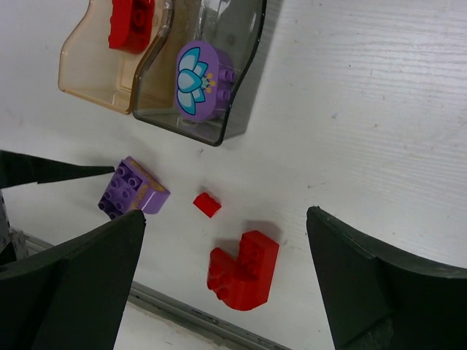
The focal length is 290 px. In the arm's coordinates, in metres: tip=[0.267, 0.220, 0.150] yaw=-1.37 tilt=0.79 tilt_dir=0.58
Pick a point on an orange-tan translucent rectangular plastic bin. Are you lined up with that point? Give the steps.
Orange-tan translucent rectangular plastic bin: at (87, 72)
Where the gripper would land if it went straight down: (278, 177)
Offset right in the image: about -0.169 m
Offset up in the image: about 0.100 m
Image right, in the arm's axes = (cos(yaw), sin(yaw)) = (cos(-1.37), sin(-1.37)) = (0.199, -0.980)
Image up, in the arm's axes = (-sin(yaw), cos(yaw)) = (0.980, 0.199)
Move = offset right * image right + offset up * image up = -0.169 * (0.199, -0.980) + 0.100 * (0.980, 0.199) = (0.064, 0.186) m
Target = tip + move = (0.267, 0.220) + (0.064, 0.186) = (0.331, 0.406) m
Distance to move = sqrt(0.064^2 + 0.186^2) = 0.197 m
Lined up (within 0.02 m)? 0.197 >= 0.02, so no
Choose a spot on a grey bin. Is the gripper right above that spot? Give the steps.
Grey bin: at (244, 72)
Where the gripper would land if it went straight down: (278, 177)
Offset right in the image: about -0.011 m
Offset up in the image: about 0.084 m
Image right, in the arm's axes = (cos(yaw), sin(yaw)) = (cos(-1.37), sin(-1.37)) = (0.199, -0.980)
Image up, in the arm's axes = (-sin(yaw), cos(yaw)) = (0.980, 0.199)
Move = offset right * image right + offset up * image up = -0.011 * (0.199, -0.980) + 0.084 * (0.980, 0.199) = (0.080, 0.027) m
Target = tip + move = (0.267, 0.220) + (0.080, 0.027) = (0.347, 0.247) m
Distance to move = sqrt(0.080^2 + 0.027^2) = 0.084 m
Lined up (within 0.02 m)? 0.084 >= 0.02, so no
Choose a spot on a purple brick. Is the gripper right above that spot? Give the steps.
Purple brick: at (133, 189)
Where the gripper would land if it went straight down: (278, 177)
Offset right in the image: about -0.131 m
Offset up in the image: about -0.010 m
Image right, in the arm's axes = (cos(yaw), sin(yaw)) = (cos(-1.37), sin(-1.37)) = (0.199, -0.980)
Image up, in the arm's axes = (-sin(yaw), cos(yaw)) = (0.980, 0.199)
Move = offset right * image right + offset up * image up = -0.131 * (0.199, -0.980) + (-0.010) * (0.980, 0.199) = (-0.036, 0.126) m
Target = tip + move = (0.267, 0.220) + (-0.036, 0.126) = (0.231, 0.346) m
Distance to move = sqrt((-0.036)^2 + 0.126^2) = 0.131 m
Lined up (within 0.02 m)? 0.131 >= 0.02, so no
